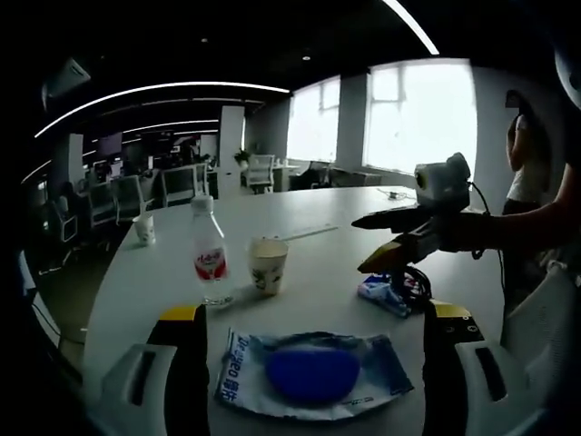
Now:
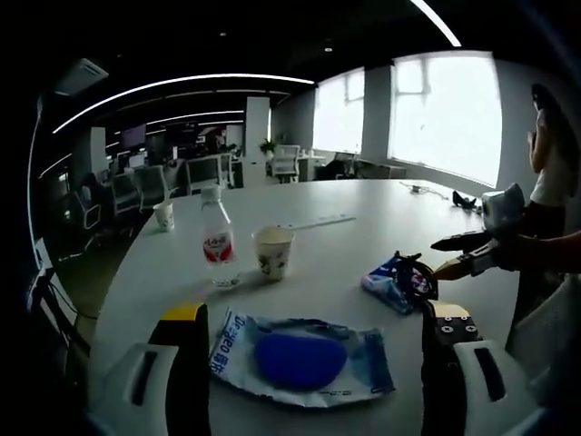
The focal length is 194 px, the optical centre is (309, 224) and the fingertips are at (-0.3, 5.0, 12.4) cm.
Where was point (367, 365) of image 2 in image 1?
[380, 370]
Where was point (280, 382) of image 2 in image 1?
[298, 400]
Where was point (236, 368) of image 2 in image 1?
[248, 392]
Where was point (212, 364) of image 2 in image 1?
[223, 391]
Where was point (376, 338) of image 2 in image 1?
[384, 343]
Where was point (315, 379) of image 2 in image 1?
[333, 391]
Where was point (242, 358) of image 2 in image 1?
[253, 380]
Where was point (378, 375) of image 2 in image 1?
[393, 378]
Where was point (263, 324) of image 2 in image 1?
[269, 342]
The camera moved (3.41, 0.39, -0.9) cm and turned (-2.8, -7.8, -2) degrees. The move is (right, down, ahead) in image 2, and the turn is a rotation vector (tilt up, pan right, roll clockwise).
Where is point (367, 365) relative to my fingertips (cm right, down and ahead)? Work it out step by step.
In image 1: (380, 370)
Lens distortion: too large to triangulate
Estimated depth ≈ 17.5 cm
Right of the camera ≈ 6.7 cm
Down from the camera ≈ 16.6 cm
From the fingertips = (right, down, depth) - fingertips = (6.7, 16.6, 17.5) - (-0.3, 5.0, 12.4) = (7.0, 11.6, 5.1) cm
Would closing now pinch that exact spot? no
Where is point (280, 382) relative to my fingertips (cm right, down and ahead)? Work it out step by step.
In image 1: (298, 400)
Lens distortion: too large to triangulate
Estimated depth ≈ 15.4 cm
Right of the camera ≈ -3.2 cm
Down from the camera ≈ 17.0 cm
From the fingertips = (right, down, depth) - fingertips = (-3.2, 17.0, 15.4) - (-0.3, 5.0, 12.4) = (-2.9, 12.0, 3.0) cm
Would closing now pinch that exact spot? no
